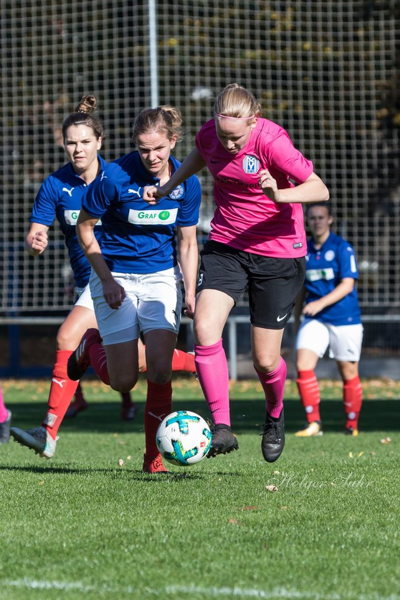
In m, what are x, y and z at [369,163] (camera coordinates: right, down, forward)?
(3.03, -2.44, 37.69)

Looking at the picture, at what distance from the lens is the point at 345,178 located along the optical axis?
36.6m

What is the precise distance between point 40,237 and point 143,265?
1.32m

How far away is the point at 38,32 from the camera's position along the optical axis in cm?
3797

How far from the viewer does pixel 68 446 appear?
18.1 meters

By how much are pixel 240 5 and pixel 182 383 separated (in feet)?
22.3

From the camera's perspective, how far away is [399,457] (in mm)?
15012

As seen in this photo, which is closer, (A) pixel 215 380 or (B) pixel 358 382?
(A) pixel 215 380

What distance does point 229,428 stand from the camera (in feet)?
36.6

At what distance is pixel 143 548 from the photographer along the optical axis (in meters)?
8.11

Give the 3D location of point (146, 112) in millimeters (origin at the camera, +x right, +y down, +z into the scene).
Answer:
(-304, -1072, 12052)

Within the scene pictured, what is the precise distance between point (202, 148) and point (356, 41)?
1004 inches

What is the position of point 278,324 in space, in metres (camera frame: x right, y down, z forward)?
(0.45, 0.14, 12.16)

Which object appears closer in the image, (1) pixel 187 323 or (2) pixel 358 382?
(2) pixel 358 382

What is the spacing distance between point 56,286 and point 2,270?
4.99 feet

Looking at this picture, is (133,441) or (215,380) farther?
(133,441)

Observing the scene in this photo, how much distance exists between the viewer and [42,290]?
36.5 m

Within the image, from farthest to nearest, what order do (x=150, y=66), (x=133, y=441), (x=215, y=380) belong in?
(x=150, y=66) → (x=133, y=441) → (x=215, y=380)

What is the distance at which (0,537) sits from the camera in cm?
861

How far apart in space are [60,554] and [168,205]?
4.81 meters

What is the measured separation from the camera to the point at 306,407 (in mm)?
20329

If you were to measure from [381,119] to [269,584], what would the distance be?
101 feet

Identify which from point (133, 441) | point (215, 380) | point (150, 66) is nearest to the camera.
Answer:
point (215, 380)
